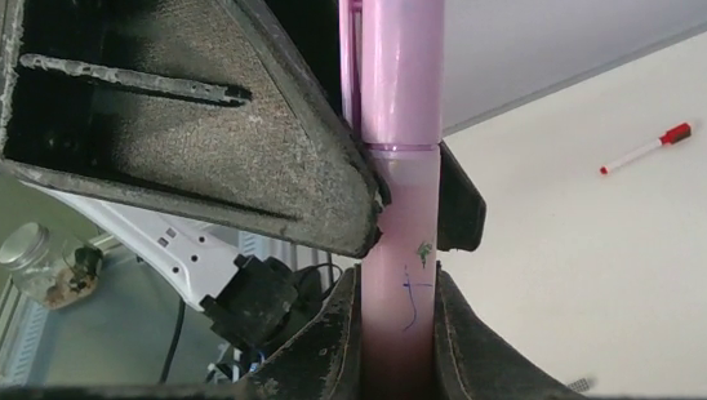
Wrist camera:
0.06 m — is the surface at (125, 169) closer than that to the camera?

no

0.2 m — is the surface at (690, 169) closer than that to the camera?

no

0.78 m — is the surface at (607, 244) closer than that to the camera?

yes

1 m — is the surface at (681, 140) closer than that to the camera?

yes

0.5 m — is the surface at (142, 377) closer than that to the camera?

no

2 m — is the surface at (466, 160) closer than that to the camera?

yes

